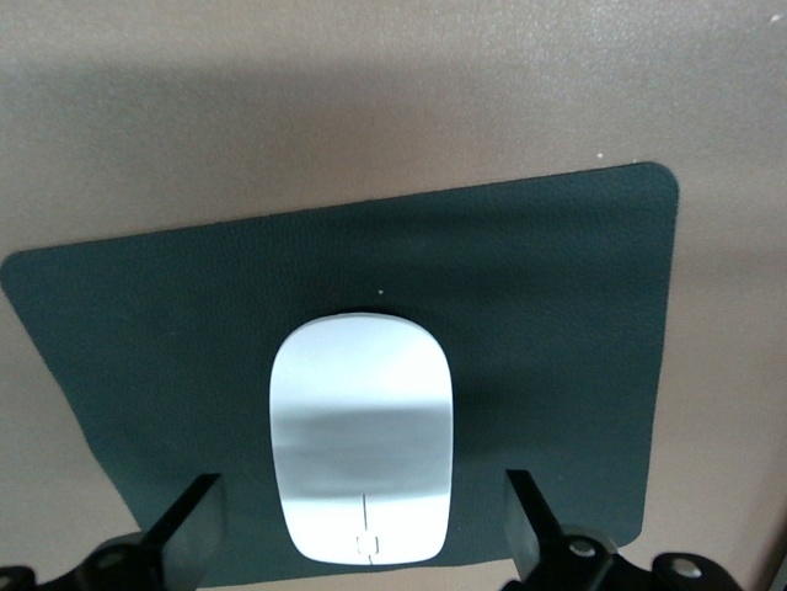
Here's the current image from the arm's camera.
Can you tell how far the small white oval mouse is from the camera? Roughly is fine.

About 6 in.

